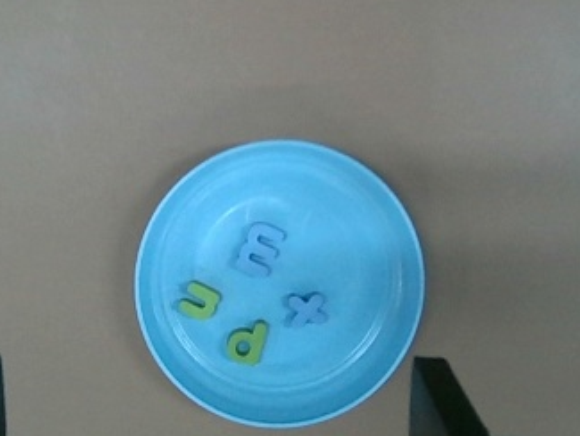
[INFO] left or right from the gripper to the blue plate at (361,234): right
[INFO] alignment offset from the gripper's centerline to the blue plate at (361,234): right 0.089 m, down 0.038 m
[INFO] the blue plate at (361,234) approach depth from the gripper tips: 0.329 m
